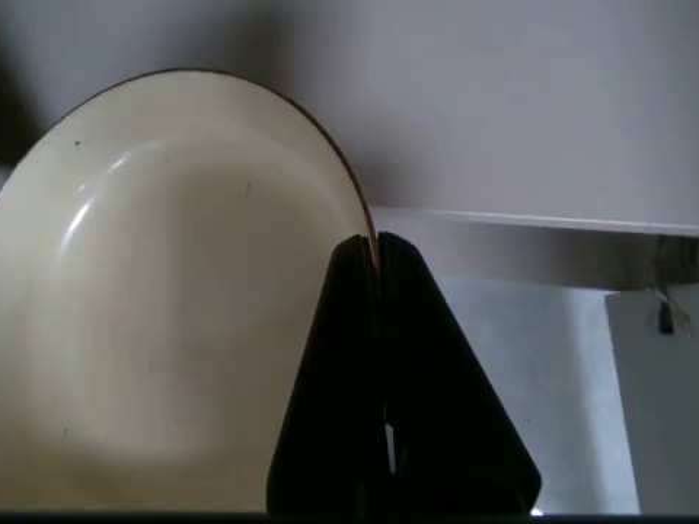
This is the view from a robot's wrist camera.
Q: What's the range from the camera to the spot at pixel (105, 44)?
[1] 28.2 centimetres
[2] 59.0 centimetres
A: 1
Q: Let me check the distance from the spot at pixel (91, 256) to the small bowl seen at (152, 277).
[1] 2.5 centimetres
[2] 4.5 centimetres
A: 1
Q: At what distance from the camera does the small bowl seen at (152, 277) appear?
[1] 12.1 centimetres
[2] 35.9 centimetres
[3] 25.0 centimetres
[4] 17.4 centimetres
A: 4
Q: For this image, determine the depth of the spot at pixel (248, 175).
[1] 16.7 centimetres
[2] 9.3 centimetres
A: 1
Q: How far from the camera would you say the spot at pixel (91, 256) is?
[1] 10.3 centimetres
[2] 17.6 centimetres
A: 2
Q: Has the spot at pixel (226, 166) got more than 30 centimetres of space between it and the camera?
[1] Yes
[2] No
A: 2
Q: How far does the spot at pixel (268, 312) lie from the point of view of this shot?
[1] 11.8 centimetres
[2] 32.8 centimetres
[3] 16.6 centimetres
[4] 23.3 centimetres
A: 3
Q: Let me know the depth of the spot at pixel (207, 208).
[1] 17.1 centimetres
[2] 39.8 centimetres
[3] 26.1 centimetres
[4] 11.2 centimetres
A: 1
